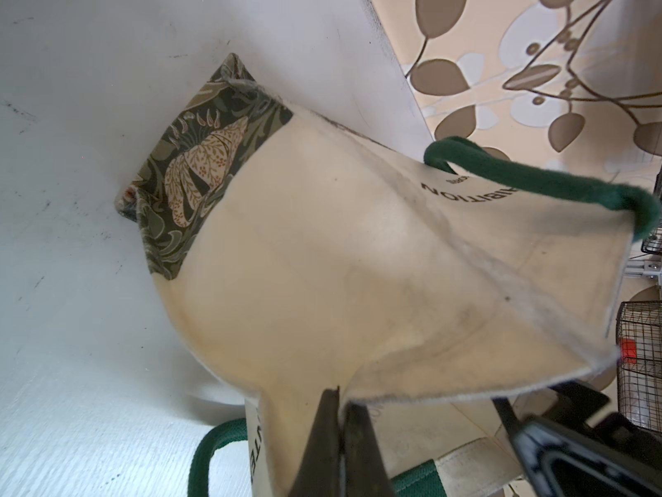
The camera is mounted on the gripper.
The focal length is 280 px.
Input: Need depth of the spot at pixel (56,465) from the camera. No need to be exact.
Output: It's 169 millimetres away.
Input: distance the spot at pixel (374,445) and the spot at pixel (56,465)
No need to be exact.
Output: Somewhere around 210 millimetres.
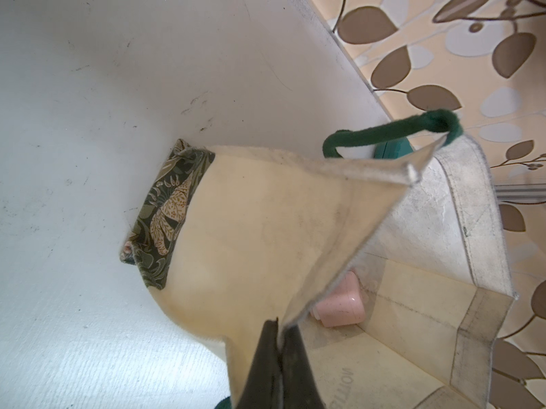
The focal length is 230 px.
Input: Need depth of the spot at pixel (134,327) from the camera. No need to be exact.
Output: It's 234 millimetres away.
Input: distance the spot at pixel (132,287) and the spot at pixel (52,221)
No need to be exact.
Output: Somewhere around 85 millimetres.
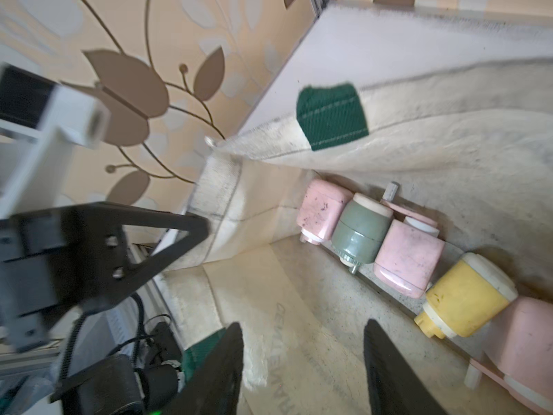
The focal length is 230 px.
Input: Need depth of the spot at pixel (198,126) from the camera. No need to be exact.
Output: It's 548 millimetres away.
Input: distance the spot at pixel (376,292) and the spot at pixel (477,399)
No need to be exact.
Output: Somewhere around 121 millimetres.
